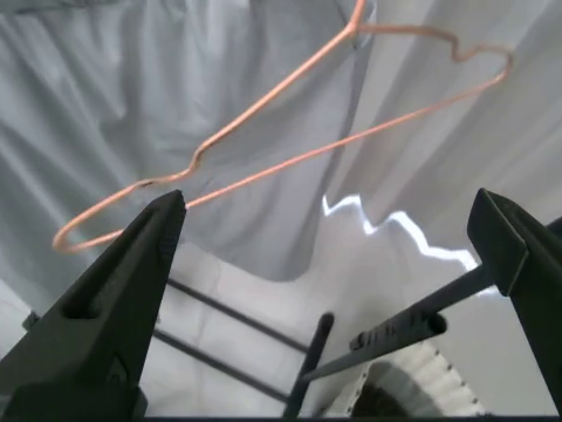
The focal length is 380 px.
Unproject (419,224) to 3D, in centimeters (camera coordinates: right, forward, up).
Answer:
(47.6, 127.0, -4.5)

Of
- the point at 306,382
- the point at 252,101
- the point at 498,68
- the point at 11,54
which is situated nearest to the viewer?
the point at 11,54

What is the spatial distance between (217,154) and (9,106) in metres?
0.20

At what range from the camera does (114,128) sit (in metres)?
0.33

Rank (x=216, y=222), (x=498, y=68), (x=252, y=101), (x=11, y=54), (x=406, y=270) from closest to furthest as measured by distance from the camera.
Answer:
(x=11, y=54) < (x=252, y=101) < (x=216, y=222) < (x=498, y=68) < (x=406, y=270)

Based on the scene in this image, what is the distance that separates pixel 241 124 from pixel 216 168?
0.301 feet

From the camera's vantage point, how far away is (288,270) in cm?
75.3

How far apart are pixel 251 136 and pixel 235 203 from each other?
139 mm

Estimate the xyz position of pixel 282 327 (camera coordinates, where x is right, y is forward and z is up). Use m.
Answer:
(0.007, 1.121, -0.344)

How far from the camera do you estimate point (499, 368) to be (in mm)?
1170

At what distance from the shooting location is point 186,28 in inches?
10.41

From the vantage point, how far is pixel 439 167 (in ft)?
3.34

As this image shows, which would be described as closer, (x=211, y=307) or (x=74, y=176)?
(x=74, y=176)

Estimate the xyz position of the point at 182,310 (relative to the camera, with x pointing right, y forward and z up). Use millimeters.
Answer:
(-287, 1118, -289)

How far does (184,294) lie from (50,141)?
2.923 ft

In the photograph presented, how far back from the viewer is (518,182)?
3.075 ft

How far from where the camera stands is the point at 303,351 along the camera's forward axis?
1.09m

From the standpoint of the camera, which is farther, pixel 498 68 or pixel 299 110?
pixel 498 68

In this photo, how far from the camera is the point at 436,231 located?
49.34 inches

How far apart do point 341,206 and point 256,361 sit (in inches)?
23.42

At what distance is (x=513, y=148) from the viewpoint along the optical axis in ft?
2.85

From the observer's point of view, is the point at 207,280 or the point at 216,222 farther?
the point at 207,280

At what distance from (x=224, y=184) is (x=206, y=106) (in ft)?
0.54
